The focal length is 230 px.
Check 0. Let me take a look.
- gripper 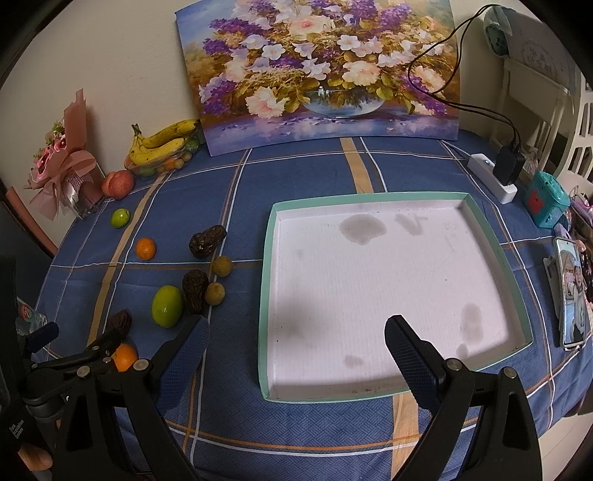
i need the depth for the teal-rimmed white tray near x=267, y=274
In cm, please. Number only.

23.6

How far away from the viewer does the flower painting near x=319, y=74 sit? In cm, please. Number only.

33.6

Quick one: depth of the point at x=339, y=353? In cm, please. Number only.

19.9

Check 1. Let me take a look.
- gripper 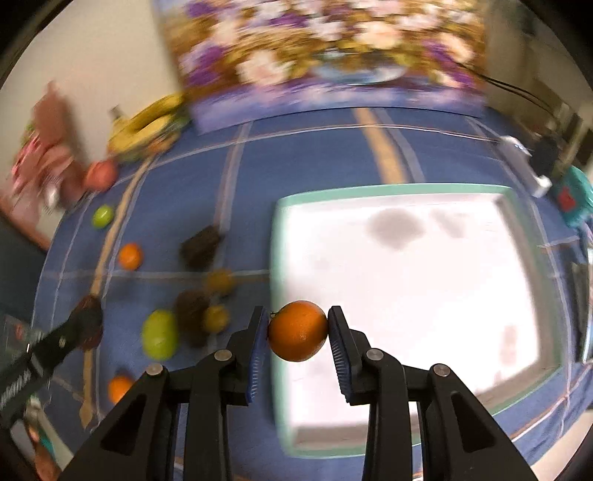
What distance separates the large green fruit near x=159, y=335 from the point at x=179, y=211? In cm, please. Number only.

17.3

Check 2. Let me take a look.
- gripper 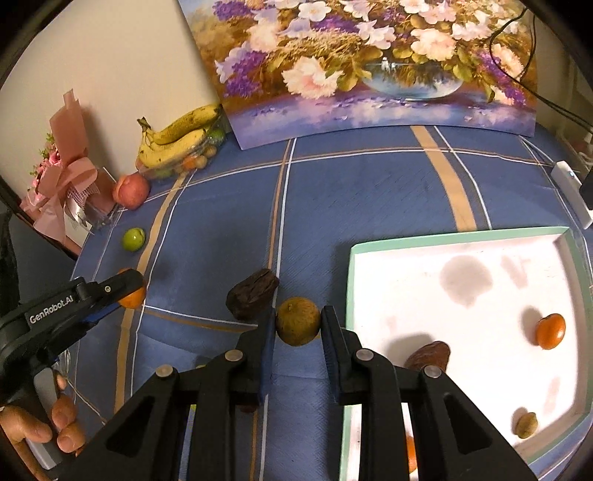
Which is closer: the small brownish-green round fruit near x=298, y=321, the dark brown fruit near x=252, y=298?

small brownish-green round fruit

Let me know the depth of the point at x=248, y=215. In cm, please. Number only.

27.8

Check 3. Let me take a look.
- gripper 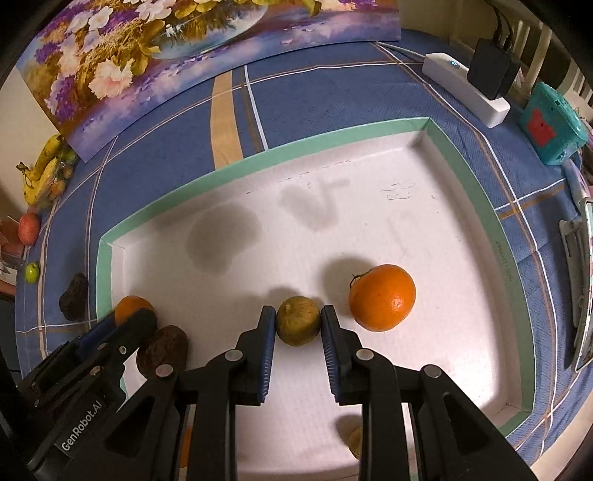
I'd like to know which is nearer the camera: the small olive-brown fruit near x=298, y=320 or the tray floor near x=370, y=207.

small olive-brown fruit

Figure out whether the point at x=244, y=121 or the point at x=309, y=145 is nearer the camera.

point at x=309, y=145

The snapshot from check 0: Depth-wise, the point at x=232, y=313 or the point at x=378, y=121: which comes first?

point at x=232, y=313

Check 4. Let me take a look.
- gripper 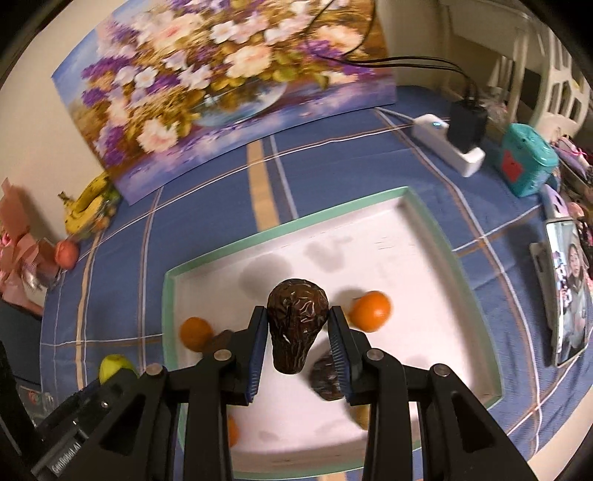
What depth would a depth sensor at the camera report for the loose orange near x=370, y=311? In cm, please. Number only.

16.3

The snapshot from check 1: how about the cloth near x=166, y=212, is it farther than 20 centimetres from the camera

yes

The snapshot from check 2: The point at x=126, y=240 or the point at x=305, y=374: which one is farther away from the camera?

point at x=126, y=240

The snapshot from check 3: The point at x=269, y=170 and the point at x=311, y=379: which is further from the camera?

point at x=269, y=170

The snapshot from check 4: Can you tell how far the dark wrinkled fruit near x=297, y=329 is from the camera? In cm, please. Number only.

10.6

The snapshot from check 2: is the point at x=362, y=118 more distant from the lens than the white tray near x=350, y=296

yes

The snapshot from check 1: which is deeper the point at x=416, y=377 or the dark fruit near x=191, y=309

dark fruit near x=191, y=309

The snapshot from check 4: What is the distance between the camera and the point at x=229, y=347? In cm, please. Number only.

8.5

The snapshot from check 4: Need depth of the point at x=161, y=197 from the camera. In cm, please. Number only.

36.2

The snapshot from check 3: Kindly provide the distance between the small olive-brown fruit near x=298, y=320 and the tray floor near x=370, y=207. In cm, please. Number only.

8.7

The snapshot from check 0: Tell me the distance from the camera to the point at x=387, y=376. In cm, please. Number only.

17.8

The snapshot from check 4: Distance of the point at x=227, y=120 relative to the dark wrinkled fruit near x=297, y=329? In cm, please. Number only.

36.0

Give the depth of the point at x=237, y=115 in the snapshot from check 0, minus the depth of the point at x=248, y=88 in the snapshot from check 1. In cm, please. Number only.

9.3

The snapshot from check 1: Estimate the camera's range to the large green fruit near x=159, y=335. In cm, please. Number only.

17.5

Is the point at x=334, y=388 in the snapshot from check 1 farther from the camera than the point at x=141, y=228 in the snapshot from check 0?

no

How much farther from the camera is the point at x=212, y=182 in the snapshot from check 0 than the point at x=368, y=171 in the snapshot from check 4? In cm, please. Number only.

12.8

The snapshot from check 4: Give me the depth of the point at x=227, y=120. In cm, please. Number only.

32.2

